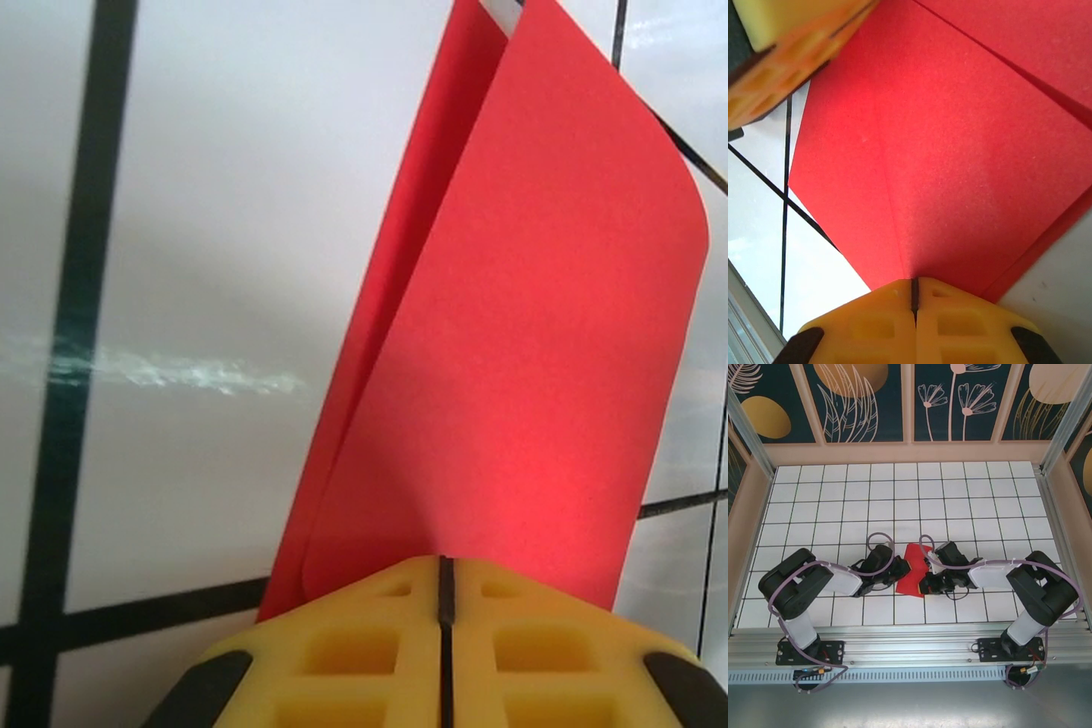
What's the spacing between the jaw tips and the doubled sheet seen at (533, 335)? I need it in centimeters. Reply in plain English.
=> The doubled sheet seen at (533, 335) sits 4.8 centimetres from the gripper's fingertips.
